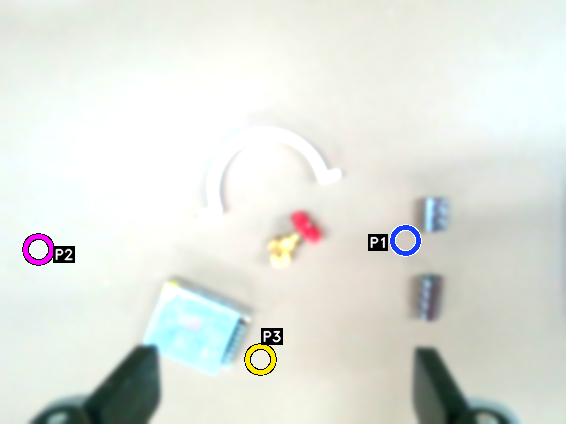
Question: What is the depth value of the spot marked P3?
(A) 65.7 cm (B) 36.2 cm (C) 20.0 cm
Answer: A

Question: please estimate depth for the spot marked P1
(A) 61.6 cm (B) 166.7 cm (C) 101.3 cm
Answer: A

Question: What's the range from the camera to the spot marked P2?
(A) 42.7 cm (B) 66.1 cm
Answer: B

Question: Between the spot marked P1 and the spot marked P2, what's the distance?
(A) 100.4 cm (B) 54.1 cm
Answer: B

